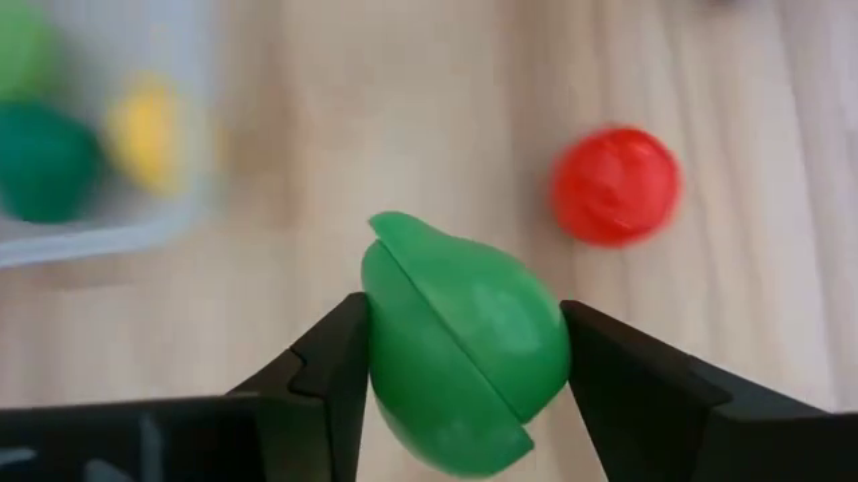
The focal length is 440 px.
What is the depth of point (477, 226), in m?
0.221
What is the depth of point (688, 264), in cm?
21.7
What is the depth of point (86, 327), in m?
0.224
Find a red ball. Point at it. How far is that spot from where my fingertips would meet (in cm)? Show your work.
Where the fingertips would meet: pixel (468, 320), depth ≈ 10.9 cm
Red ball: pixel (614, 176), depth ≈ 18.1 cm
Forward = object depth - fingertip depth = 18.1 - 10.9 = 7.2 cm
Right of the fingertips ≈ 6.8 cm
Down from the fingertips ≈ -4.7 cm
Distance = √(forward² + right² + down²) = √(7.2² + 6.8² + (-4.7)²) = 11.0 cm
